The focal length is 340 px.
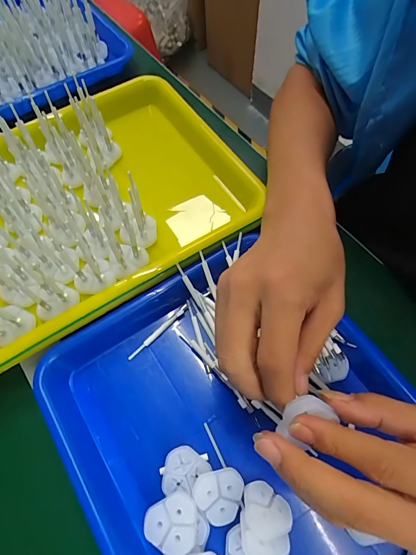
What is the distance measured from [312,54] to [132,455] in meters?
0.380

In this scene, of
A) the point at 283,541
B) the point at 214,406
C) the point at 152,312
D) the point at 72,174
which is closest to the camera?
the point at 283,541

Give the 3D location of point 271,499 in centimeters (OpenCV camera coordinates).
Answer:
(4.6, 16.0, 24.7)

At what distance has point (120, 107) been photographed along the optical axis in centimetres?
42.0

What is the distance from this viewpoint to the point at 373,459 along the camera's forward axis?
0.160 meters

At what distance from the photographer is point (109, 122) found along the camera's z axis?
420mm

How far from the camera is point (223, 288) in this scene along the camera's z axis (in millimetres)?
208

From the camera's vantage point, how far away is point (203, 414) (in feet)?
0.941

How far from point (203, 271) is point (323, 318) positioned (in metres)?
0.144

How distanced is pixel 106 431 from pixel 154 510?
7.1cm

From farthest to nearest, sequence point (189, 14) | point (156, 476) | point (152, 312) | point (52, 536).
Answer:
point (189, 14)
point (52, 536)
point (152, 312)
point (156, 476)

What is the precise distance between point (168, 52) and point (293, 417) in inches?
65.62

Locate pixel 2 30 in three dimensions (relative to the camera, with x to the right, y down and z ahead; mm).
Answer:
(-276, -331, 457)

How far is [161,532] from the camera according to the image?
9.27 inches

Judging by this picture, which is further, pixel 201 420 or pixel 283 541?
pixel 201 420

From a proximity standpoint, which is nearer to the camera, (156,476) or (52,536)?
(156,476)

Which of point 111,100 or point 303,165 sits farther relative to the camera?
point 111,100

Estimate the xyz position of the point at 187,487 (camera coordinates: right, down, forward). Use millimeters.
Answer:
(-15, 156, 254)

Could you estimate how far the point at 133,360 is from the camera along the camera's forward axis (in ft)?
1.002

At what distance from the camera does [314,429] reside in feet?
0.571

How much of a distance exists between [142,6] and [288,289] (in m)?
1.683

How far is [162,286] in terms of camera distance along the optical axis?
1.027ft
